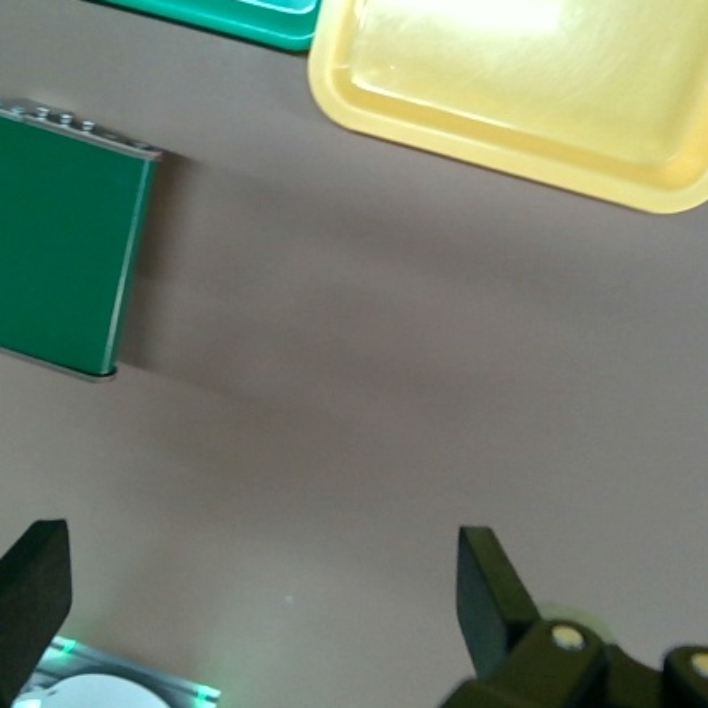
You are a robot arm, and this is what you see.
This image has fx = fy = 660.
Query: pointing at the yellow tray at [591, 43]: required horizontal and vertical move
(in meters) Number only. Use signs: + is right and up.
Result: +0.185, +0.190
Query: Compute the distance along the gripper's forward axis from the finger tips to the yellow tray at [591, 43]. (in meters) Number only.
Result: 0.262
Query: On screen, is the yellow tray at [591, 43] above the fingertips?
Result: yes
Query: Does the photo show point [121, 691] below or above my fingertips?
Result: below
